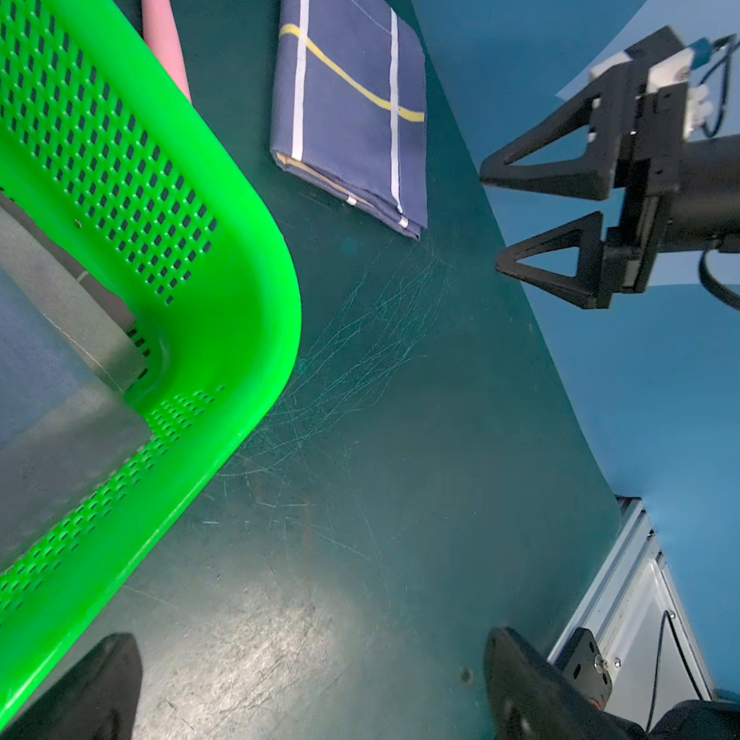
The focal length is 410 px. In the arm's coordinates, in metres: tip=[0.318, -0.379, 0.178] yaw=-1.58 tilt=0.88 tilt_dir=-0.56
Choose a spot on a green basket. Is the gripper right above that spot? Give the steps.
Green basket: pixel (41, 78)
Where the gripper would land: (163, 543)
Gap right in the picture ≈ -0.082 m
Gap up in the picture ≈ 0.191 m
Picture right, in the arm's axes = (cos(yaw), sin(yaw)) = (cos(-1.58), sin(-1.58)) = (-0.009, -1.000)
Picture up, in the arm's axes = (-sin(yaw), cos(yaw)) = (1.000, -0.009)
Move = gap right * picture right + gap up * picture up = -0.082 * (-0.009, -1.000) + 0.191 * (1.000, -0.009) = (0.192, 0.080) m
Goal = tip + move = (0.318, -0.379) + (0.192, 0.080) = (0.510, -0.299) m
Length of the move = sqrt(0.192^2 + 0.080^2) = 0.208 m
Lined up (within 0.02 m)? 0.208 >= 0.02, so no
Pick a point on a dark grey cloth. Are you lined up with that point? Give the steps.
Dark grey cloth: pixel (337, 140)
Where the gripper would land: (163, 543)
Gap right in the picture ≈ 0.104 m
Gap up in the picture ≈ 0.280 m
Picture right, in the arm's axes = (cos(yaw), sin(yaw)) = (cos(-1.58), sin(-1.58)) = (-0.009, -1.000)
Picture up, in the arm's axes = (-sin(yaw), cos(yaw)) = (1.000, -0.009)
Move = gap right * picture right + gap up * picture up = 0.104 * (-0.009, -1.000) + 0.280 * (1.000, -0.009) = (0.279, -0.107) m
Goal = tip + move = (0.318, -0.379) + (0.279, -0.107) = (0.597, -0.486) m
Length of the move = sqrt(0.279^2 + (-0.107)^2) = 0.299 m
Lined up (within 0.02 m)? 0.299 >= 0.02, so no
